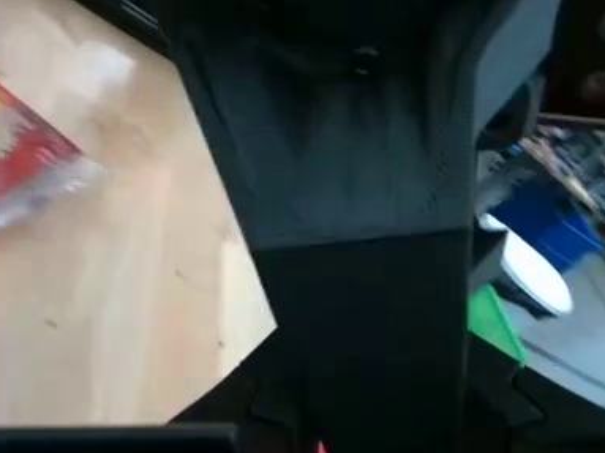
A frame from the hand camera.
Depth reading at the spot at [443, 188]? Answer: approx. 6.0 cm
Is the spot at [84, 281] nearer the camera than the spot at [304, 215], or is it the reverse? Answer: the spot at [304, 215]
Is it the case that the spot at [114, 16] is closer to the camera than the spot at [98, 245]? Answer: no
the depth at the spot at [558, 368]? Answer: approx. 306.0 cm
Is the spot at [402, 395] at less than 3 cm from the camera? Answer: no
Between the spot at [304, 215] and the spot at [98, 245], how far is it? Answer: approx. 27.8 cm
